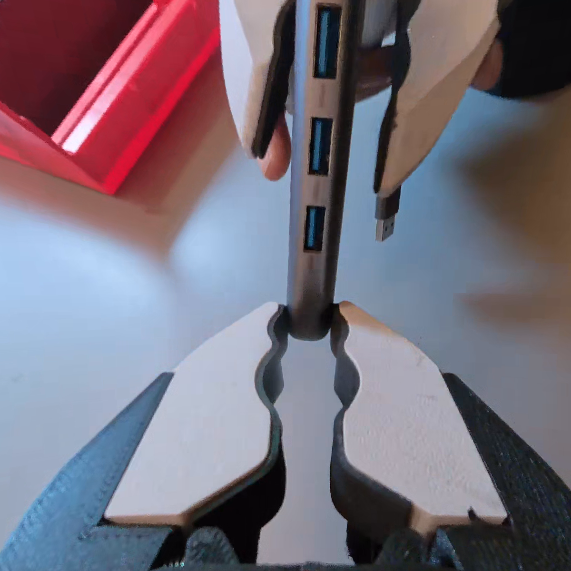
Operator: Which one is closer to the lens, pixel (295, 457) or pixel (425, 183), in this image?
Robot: Pixel (295, 457).
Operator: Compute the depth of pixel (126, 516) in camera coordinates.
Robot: 60mm.
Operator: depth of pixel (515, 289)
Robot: 200mm.
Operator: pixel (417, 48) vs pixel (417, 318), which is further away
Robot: Pixel (417, 318).
